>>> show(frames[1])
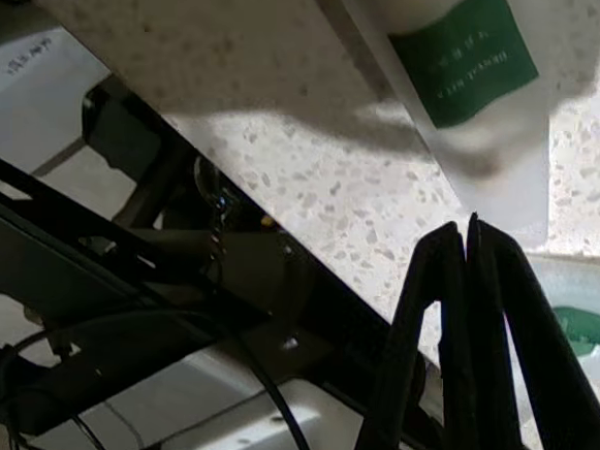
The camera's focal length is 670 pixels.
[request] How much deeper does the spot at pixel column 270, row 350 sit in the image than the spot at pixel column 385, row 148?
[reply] 22.3 cm
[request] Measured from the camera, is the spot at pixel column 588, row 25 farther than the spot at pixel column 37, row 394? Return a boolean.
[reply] false
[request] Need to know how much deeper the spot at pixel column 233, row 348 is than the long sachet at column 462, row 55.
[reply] 22.1 cm
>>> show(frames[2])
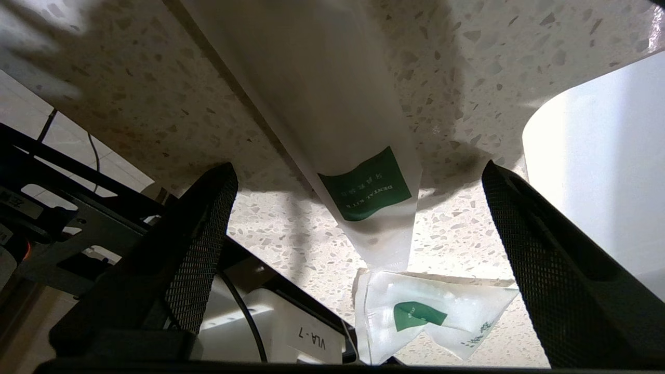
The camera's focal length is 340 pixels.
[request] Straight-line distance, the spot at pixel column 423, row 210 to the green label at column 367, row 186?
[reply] 3.9 cm
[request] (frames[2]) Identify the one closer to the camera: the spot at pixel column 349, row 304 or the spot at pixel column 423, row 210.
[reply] the spot at pixel column 423, row 210
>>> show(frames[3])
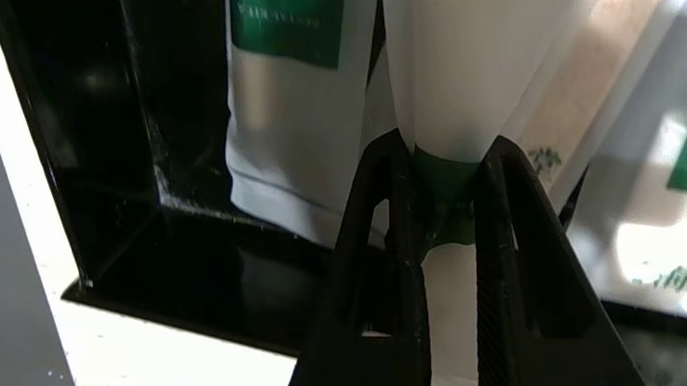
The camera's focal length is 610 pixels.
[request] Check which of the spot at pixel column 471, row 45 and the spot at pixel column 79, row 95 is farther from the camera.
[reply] the spot at pixel column 79, row 95
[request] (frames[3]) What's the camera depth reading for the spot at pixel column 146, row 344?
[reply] 27.2 cm
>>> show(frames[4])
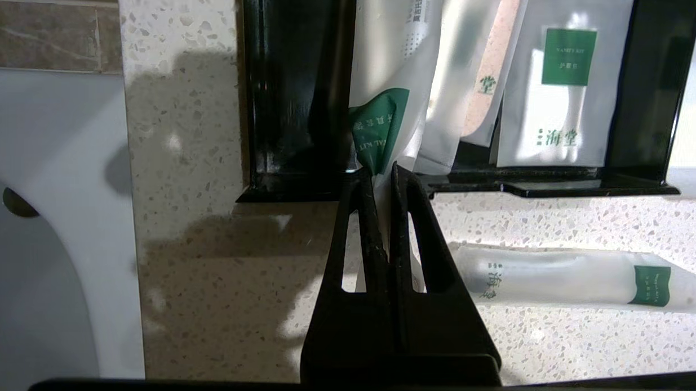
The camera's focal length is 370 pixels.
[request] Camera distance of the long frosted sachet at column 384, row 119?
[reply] 14.6 cm
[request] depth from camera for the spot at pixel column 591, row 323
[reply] 24.8 cm
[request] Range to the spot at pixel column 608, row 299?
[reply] 23.3 cm
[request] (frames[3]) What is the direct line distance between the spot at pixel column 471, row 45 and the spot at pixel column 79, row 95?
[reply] 10.3 cm
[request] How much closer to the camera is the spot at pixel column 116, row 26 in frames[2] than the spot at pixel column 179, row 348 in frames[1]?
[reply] 27.2 cm
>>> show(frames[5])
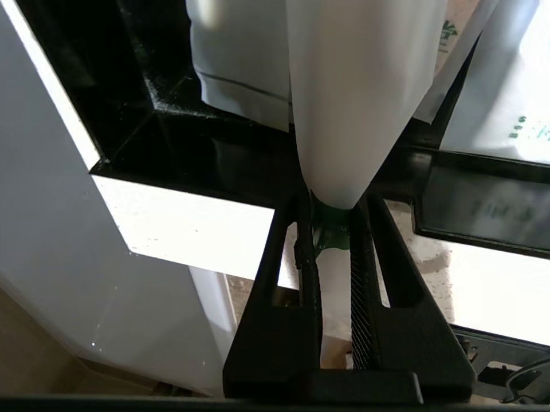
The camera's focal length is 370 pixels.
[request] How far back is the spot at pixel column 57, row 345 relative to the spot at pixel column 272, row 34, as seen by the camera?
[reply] 143.6 cm
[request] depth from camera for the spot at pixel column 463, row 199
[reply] 13.1 cm
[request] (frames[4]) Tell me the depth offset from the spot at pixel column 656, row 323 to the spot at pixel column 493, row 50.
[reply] -6.9 cm
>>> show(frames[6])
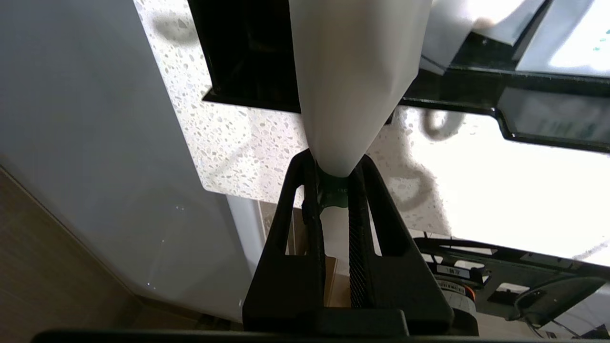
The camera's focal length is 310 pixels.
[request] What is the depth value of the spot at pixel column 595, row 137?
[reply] 11.3 cm
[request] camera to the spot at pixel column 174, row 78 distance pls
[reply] 20.2 cm
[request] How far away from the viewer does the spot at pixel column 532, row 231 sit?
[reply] 22.3 cm
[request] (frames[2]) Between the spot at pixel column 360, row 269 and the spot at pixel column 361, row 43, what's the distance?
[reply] 12.4 cm
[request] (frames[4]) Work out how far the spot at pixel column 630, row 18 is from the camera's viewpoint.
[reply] 19.4 cm
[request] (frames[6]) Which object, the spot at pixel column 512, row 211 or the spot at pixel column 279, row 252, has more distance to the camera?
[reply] the spot at pixel column 512, row 211
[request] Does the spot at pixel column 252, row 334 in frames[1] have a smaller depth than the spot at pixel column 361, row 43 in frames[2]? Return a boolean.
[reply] false
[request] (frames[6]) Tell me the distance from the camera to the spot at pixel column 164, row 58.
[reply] 19.3 cm
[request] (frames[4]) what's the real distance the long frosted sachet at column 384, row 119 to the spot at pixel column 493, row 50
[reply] 8.4 cm
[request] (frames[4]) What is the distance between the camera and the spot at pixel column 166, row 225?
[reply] 19.9 cm
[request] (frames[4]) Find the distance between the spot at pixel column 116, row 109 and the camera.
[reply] 39.1 cm
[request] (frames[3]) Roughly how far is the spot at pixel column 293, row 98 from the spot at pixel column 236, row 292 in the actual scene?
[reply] 6.3 cm
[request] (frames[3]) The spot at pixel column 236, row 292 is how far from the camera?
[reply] 17.9 cm
